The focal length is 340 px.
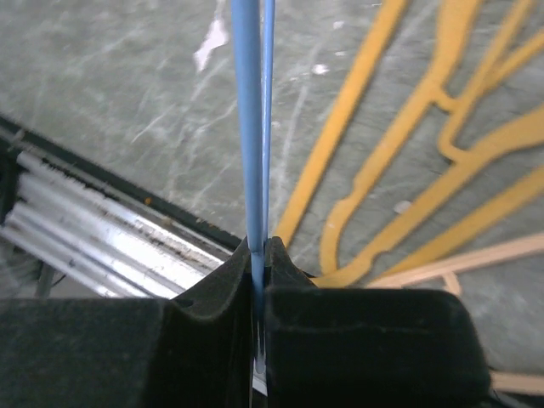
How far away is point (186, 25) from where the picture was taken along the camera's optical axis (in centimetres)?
24.2

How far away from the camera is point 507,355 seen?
0.215 m

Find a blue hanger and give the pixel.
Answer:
(248, 127)

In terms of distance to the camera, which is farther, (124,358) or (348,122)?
(348,122)

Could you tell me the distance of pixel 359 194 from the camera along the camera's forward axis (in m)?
0.224

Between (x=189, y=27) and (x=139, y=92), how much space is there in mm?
64

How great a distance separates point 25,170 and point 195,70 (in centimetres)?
19.9

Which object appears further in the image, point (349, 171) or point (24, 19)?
point (24, 19)

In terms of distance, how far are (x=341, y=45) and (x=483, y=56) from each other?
8.3cm

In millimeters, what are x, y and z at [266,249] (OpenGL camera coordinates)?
(-4, -18, -123)

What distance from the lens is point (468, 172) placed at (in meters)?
0.200

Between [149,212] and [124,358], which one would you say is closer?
[124,358]

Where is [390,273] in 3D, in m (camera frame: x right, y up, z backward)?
(0.076, -0.049, -0.226)

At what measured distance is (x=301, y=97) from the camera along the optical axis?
226 mm

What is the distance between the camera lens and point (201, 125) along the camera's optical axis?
9.88 inches

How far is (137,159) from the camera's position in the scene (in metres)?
0.272

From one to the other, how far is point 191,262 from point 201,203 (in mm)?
50

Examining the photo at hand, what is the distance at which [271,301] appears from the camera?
34mm
